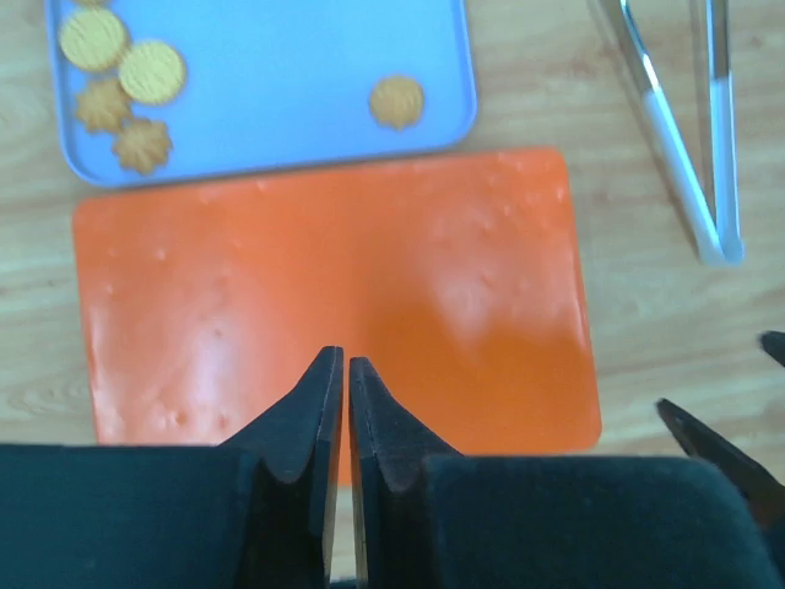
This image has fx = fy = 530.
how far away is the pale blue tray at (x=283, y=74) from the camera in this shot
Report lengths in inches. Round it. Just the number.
16

